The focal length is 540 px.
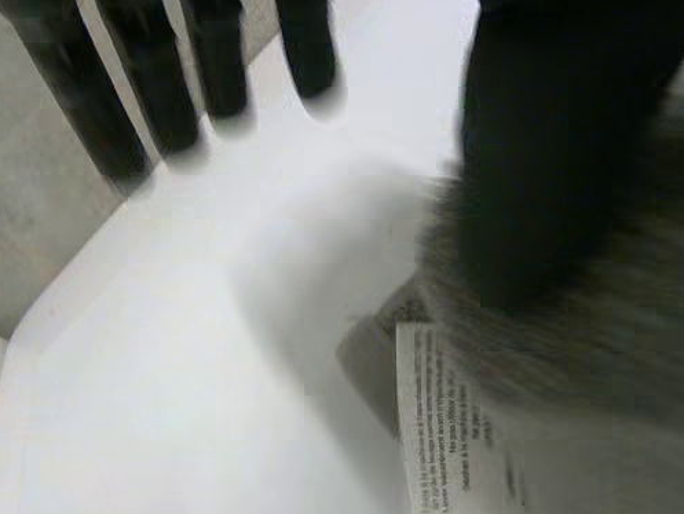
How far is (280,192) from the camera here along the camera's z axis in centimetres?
31.5

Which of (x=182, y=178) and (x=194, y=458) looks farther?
(x=182, y=178)

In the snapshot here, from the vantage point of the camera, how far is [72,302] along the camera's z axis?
1.518ft

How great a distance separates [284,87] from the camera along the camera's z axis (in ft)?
1.43

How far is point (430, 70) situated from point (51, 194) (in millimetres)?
418

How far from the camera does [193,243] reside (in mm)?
356

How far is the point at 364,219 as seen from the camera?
0.793 ft

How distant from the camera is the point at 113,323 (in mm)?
363

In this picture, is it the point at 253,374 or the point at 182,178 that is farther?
the point at 182,178

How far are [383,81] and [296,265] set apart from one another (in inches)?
5.28

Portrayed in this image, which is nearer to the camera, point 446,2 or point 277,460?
point 277,460

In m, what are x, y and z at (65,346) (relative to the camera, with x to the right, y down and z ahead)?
(-0.213, 0.069, 0.403)

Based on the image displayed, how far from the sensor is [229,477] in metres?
0.20

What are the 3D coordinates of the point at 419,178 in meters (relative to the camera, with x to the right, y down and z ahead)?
(0.033, -0.034, 0.234)

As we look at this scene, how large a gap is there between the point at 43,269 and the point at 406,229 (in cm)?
47.7

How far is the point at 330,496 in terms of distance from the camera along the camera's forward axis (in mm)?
161

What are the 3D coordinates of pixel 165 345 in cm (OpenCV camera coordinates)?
(-9.7, 4.8, 29.1)

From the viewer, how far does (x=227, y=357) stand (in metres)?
0.24

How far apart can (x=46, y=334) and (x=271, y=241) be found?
291 mm

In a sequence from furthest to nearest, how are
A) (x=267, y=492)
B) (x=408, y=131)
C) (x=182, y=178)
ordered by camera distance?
(x=182, y=178) > (x=408, y=131) > (x=267, y=492)

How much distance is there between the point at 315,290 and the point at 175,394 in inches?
3.47

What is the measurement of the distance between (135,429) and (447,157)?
0.20 metres

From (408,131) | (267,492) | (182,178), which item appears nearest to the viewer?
(267,492)
